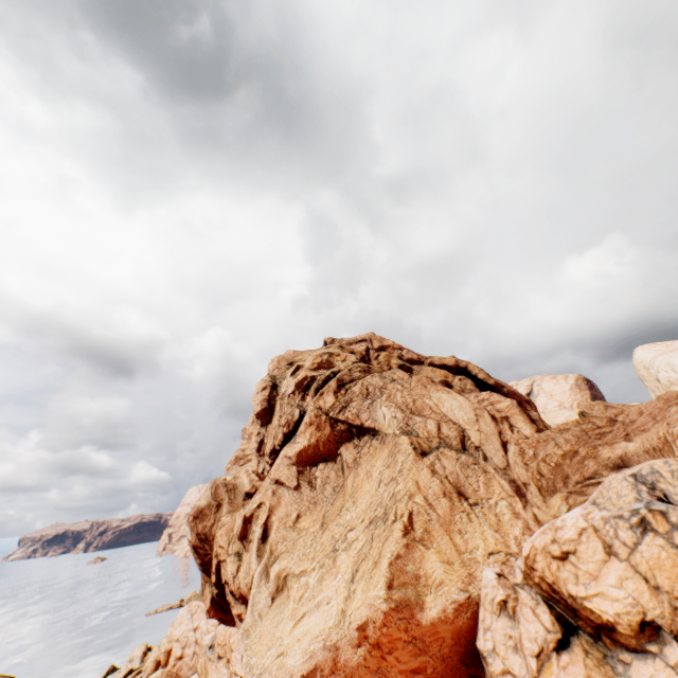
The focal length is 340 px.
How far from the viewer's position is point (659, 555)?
1261 cm

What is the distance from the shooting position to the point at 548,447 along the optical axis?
917 inches

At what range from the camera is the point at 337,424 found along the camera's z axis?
83.9ft

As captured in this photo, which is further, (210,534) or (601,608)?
(210,534)

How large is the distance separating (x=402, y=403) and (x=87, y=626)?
3801 inches

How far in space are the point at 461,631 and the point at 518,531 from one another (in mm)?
5996

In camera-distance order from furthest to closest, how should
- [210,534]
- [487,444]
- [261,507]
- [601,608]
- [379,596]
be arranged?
[210,534]
[487,444]
[261,507]
[379,596]
[601,608]

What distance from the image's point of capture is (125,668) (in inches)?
1740

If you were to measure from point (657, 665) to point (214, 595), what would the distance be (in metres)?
26.1

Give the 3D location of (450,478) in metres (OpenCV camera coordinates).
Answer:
(6.92, 8.63, 21.00)

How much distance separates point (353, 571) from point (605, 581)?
10812mm

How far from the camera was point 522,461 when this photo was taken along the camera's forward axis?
24141mm

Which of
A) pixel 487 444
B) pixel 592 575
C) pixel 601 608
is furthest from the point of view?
pixel 487 444

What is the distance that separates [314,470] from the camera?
955 inches

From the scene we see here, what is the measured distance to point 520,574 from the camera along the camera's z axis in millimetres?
16031

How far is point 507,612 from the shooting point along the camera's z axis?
1465cm

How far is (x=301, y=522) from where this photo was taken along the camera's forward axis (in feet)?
70.7

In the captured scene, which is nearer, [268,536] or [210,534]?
[268,536]

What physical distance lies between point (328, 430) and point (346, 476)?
3.43m

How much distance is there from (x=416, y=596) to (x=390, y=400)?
12810 mm

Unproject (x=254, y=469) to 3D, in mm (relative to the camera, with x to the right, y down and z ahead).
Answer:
(-7150, 11108, 28781)

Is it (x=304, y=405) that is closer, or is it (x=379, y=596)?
(x=379, y=596)

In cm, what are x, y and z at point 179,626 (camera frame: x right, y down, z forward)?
(-2103, 3794, 4472)
